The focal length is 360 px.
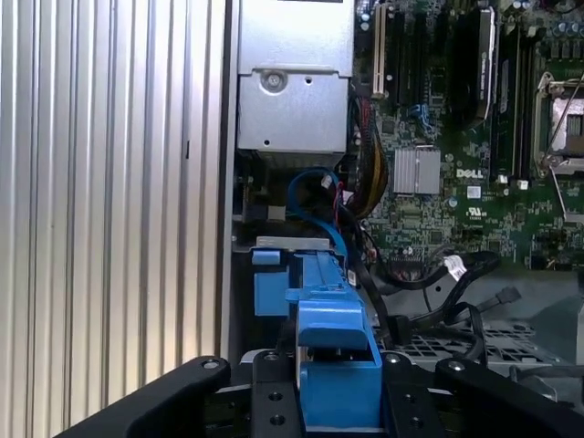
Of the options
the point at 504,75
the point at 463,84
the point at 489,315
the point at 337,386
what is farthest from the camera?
the point at 489,315

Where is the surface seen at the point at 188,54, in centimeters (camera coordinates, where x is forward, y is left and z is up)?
(37.4, 10.9, 17.6)

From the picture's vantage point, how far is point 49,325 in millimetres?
380

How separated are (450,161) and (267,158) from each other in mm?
204

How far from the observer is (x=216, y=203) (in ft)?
1.237

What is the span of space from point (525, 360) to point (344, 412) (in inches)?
9.91

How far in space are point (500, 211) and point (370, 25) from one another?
0.716 feet

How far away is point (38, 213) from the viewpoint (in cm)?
37.5

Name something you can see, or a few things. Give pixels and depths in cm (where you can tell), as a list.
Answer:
- thin blue cable [293,196]
- bright blue carrier [334,356]: 10.7 cm

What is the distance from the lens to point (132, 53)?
0.372 m

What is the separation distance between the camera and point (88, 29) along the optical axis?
1.216ft

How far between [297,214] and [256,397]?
19.7cm

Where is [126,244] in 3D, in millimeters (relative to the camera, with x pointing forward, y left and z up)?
(377, 175, -22)

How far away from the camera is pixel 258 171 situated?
0.249 meters

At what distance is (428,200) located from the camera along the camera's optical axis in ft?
1.141

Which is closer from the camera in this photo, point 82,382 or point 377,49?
point 377,49

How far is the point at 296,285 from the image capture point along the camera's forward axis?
224 mm

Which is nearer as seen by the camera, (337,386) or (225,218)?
(337,386)
